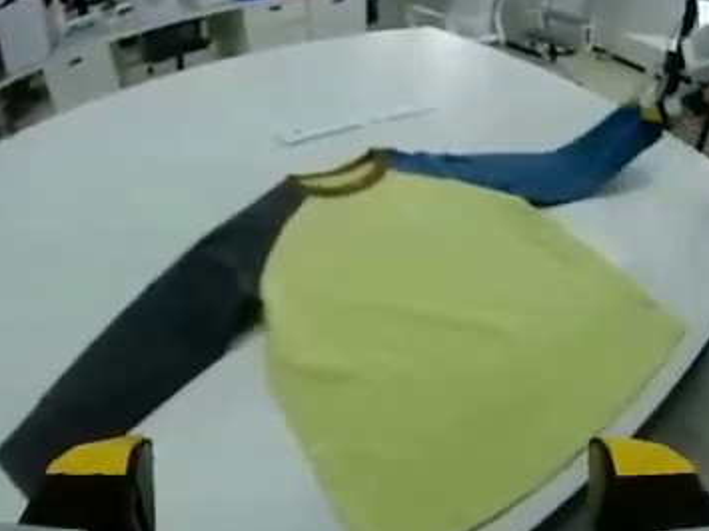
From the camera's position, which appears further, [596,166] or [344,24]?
[344,24]

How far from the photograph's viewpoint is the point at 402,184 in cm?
52.0

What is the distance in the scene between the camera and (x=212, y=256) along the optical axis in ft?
1.409

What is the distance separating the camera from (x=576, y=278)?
394mm

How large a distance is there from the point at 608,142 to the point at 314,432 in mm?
550

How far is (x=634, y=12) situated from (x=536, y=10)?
178.2 cm

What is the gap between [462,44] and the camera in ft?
3.529

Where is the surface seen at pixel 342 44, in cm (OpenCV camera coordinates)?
(-3.7, -61.5, 106.7)

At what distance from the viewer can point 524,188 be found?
506 mm

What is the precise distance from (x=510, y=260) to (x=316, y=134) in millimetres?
370

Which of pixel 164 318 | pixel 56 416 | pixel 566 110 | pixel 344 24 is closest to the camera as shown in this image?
pixel 56 416

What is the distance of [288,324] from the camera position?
1.191ft

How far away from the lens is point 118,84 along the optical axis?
1964 millimetres

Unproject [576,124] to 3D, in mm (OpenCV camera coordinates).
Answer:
(413, -264, 681)

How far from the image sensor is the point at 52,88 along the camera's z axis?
171.5cm

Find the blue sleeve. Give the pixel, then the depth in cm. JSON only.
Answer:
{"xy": [540, 164], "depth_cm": 55.5}

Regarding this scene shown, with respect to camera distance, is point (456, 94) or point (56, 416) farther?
point (456, 94)

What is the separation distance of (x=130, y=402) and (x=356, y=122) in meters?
0.536
